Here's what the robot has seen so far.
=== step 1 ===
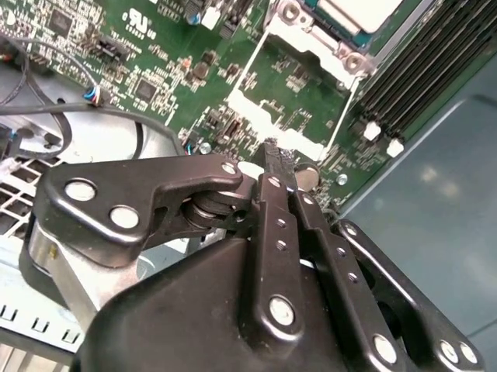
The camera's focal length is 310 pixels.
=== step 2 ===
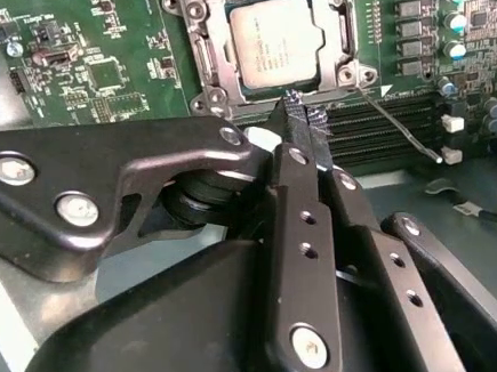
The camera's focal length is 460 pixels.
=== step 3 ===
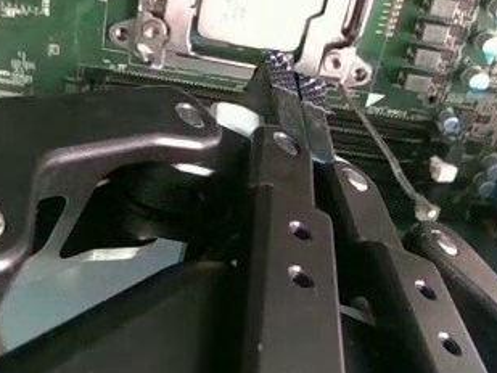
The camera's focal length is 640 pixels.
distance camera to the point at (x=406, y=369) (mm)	81
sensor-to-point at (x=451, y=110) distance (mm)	261
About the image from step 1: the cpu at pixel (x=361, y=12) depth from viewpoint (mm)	164
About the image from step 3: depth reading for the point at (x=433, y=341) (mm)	82
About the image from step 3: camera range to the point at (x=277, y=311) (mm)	75
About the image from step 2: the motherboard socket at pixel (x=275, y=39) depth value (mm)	221
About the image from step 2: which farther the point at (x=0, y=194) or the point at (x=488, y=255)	point at (x=488, y=255)
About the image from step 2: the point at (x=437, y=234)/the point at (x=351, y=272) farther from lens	point at (x=437, y=234)
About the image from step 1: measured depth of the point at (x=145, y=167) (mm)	89
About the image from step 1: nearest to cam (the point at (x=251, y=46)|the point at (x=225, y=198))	point at (x=225, y=198)
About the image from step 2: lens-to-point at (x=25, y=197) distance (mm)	70
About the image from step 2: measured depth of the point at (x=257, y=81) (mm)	234
